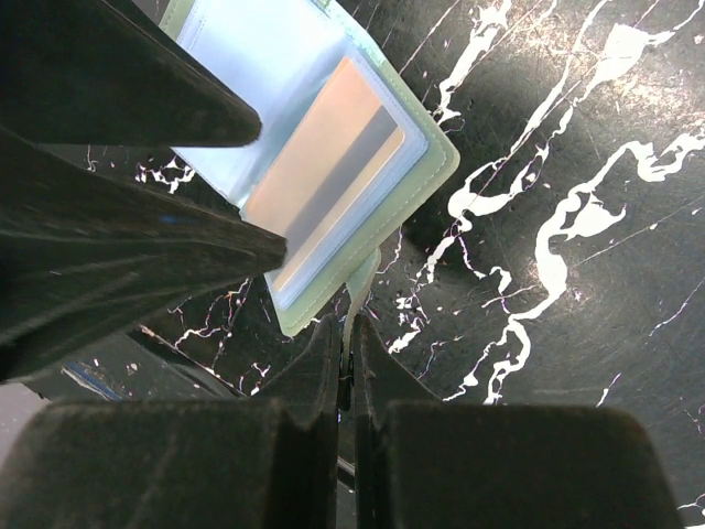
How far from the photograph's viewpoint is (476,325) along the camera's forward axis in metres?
0.211

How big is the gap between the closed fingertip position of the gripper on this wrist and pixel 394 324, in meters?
0.079

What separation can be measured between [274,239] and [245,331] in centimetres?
14.6

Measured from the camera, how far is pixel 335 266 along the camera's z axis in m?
0.156

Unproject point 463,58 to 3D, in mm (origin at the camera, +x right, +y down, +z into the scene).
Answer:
(44, -83, 170)

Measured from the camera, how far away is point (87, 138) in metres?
0.133

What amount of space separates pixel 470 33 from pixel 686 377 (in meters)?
0.174

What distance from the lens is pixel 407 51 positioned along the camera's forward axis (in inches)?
6.89

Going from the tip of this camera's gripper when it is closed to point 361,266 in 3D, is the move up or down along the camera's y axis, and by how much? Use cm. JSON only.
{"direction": "up", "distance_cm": 2.1}

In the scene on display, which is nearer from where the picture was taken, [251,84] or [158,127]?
[158,127]

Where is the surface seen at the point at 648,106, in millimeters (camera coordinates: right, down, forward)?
(108, -60, 157)

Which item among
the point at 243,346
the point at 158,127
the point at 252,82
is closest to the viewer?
the point at 158,127

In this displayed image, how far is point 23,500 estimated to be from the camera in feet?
0.096

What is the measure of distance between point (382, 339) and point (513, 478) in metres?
0.201

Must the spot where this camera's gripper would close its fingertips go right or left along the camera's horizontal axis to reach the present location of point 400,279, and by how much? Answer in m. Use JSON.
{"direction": "right", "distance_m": 0.025}

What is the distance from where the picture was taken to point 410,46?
174mm

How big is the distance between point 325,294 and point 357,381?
75 millimetres

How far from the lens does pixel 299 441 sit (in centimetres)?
4.3

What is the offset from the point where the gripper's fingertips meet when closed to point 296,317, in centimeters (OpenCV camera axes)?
(-2.1, 0.0, 2.2)

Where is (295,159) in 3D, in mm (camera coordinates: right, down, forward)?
(-24, -46, 181)

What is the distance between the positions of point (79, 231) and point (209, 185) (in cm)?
16.1

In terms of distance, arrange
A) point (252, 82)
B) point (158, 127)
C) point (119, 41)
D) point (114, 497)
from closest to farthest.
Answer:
point (114, 497), point (119, 41), point (158, 127), point (252, 82)

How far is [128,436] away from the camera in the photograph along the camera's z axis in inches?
1.26

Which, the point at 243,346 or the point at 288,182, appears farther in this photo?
the point at 243,346

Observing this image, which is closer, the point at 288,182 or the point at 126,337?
the point at 288,182

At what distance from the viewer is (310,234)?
6.67 inches

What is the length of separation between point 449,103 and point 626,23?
6.5 centimetres
